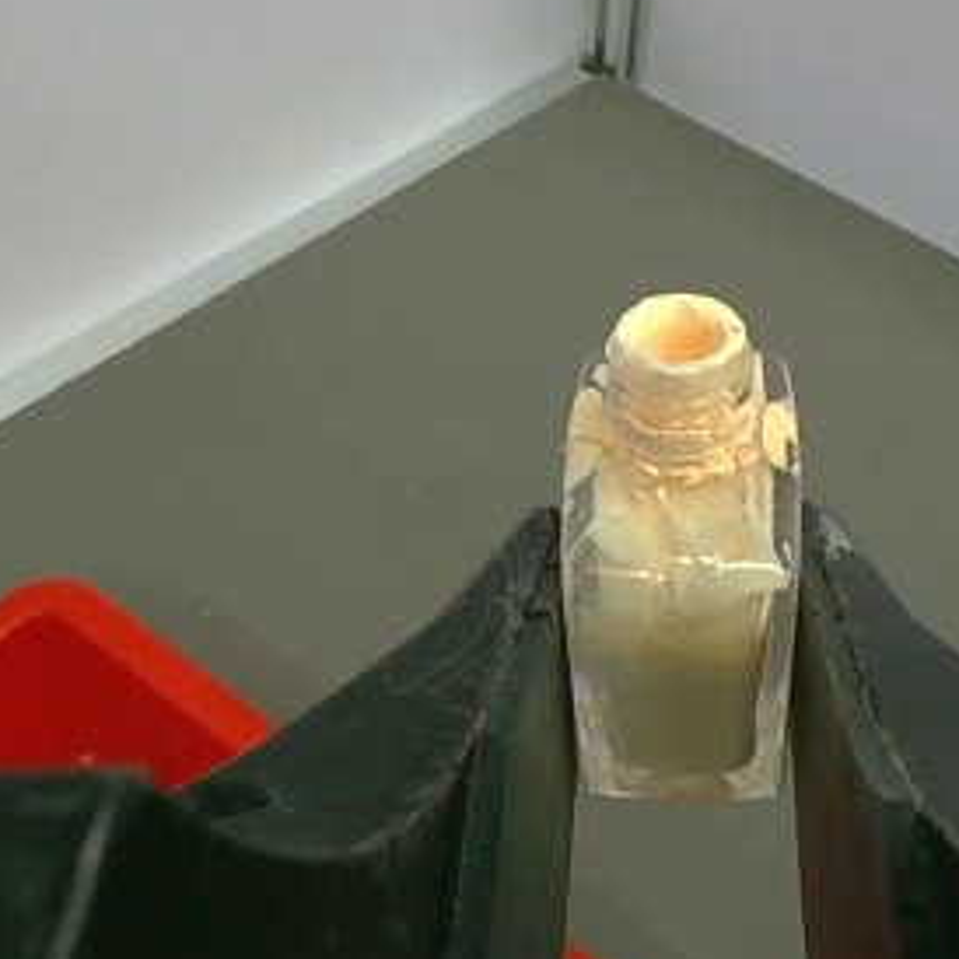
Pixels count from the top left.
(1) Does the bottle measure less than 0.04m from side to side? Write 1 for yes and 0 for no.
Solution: 1
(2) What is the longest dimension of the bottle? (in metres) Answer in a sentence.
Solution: Along its longest axis, the bottle measures 0.046m.
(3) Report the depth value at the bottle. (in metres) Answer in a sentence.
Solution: Seen from the camera, the bottle lies at a depth of 0.113m.
